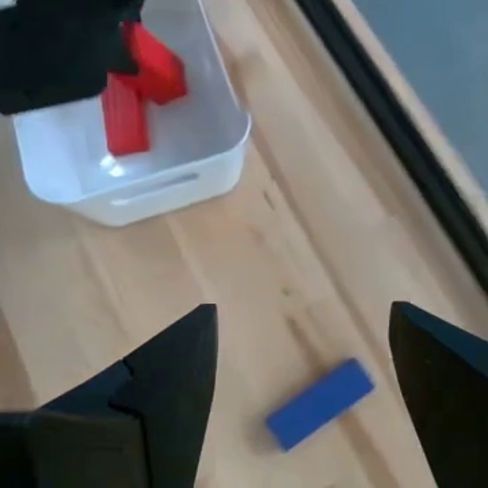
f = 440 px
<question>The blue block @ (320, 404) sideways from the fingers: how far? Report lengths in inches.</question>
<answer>right: 1.0</answer>
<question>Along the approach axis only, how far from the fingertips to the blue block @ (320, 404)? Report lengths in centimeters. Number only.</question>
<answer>14.3</answer>
